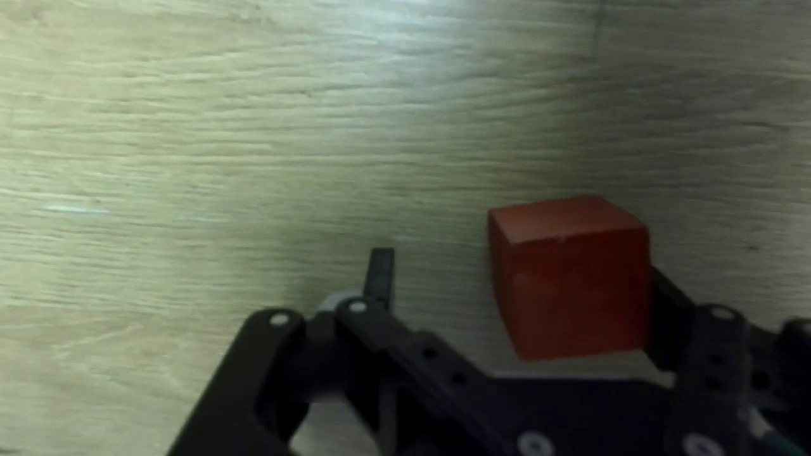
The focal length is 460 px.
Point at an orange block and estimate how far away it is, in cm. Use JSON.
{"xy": [573, 292], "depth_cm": 13.8}
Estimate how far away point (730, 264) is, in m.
0.179
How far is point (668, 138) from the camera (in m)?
0.167
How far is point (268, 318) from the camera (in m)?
0.110
